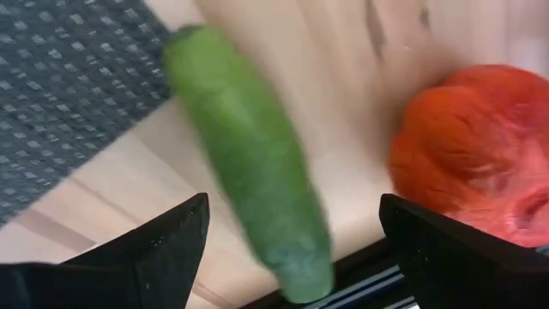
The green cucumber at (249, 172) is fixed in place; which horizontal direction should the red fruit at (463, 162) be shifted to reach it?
left
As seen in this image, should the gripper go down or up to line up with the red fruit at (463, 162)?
up
